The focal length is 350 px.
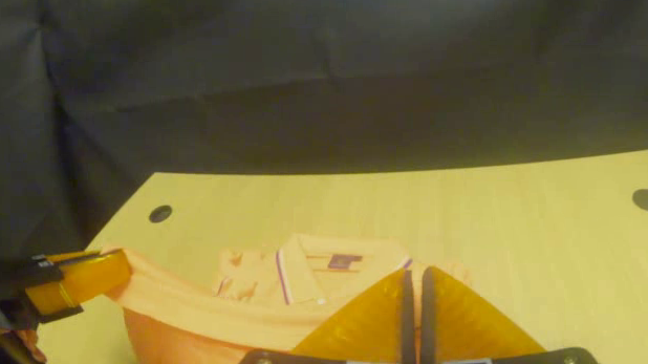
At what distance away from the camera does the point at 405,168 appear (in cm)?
57.6

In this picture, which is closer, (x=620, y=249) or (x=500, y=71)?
(x=620, y=249)

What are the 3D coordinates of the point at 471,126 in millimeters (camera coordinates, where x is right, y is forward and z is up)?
(235, 493, 99)

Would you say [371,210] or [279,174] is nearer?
[371,210]

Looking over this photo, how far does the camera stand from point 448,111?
0.490 metres

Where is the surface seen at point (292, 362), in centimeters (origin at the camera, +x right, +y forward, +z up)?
(-1.3, 7.9, -5.6)

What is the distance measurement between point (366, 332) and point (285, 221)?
0.419 m

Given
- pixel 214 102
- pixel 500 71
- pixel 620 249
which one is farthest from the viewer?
pixel 214 102

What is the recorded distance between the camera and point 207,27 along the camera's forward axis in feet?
1.727

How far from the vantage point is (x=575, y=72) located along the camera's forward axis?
0.379 metres

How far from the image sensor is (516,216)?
400 mm

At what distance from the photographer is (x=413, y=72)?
470 millimetres

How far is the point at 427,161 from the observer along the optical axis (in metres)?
0.555

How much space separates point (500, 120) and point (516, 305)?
0.332 metres

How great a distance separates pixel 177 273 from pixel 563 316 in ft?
1.656

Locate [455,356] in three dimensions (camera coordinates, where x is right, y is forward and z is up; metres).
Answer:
(0.033, 0.080, -0.060)

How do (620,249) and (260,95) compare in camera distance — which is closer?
(620,249)

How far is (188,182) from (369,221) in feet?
1.340

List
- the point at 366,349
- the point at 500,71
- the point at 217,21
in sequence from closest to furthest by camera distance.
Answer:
1. the point at 366,349
2. the point at 500,71
3. the point at 217,21

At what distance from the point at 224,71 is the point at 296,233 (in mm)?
348

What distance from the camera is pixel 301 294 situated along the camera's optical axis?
1.274ft

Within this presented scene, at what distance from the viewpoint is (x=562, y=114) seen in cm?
42.8

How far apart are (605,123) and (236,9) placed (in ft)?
2.218
